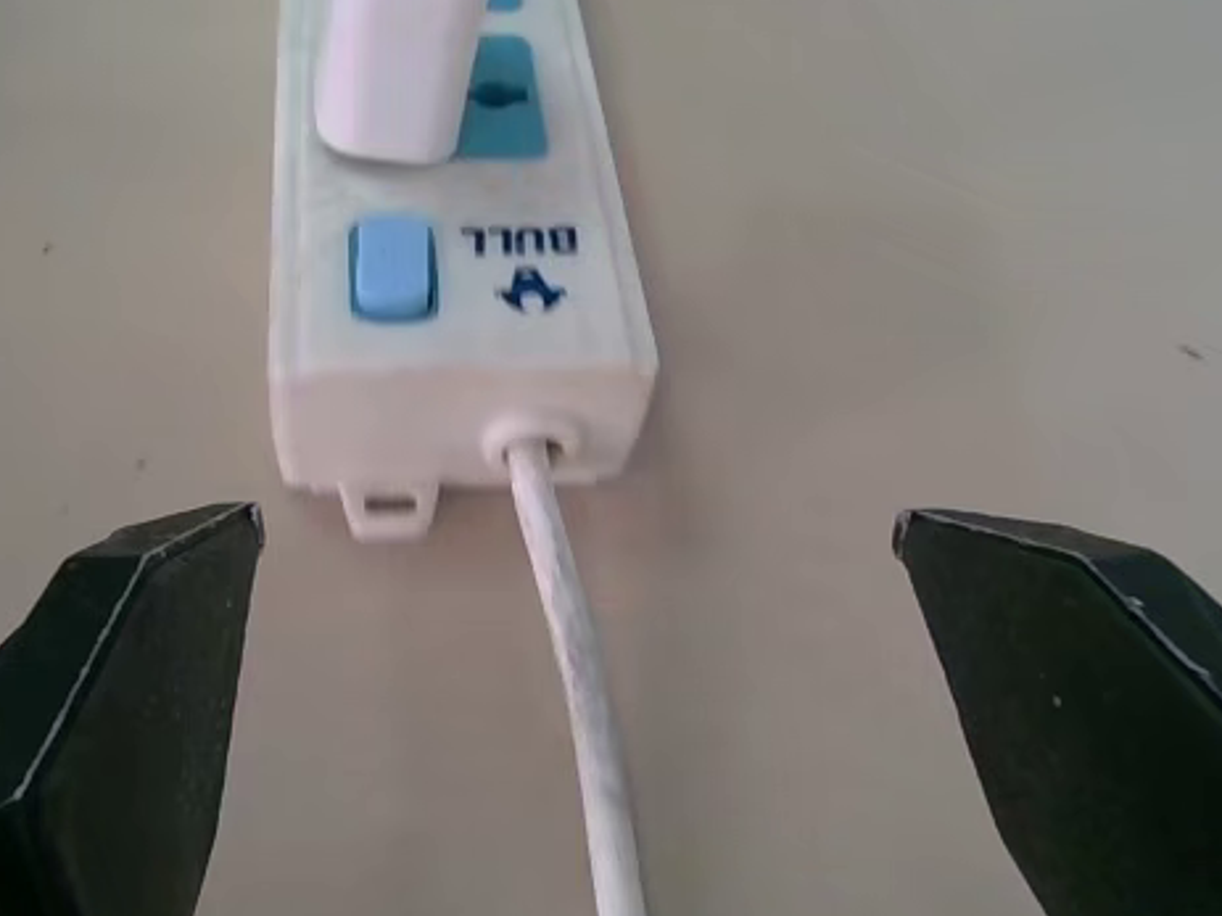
How broad is the blue switch, in centimeters?
1.2
